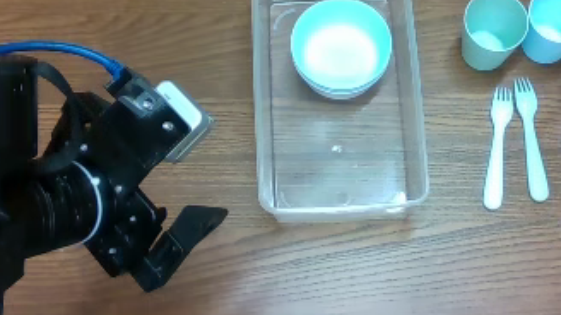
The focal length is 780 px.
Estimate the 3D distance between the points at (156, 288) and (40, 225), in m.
0.11
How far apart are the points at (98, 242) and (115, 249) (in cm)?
1.6
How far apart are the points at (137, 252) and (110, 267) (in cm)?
2.5
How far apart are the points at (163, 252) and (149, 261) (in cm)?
1.5
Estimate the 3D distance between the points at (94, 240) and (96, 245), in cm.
0.4
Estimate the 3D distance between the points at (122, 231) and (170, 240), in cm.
3.2
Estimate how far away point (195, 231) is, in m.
0.53
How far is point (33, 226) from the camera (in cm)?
46.0
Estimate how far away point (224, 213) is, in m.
0.59
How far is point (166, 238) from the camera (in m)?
0.53
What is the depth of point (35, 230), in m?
0.46
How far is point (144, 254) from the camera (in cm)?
54.1
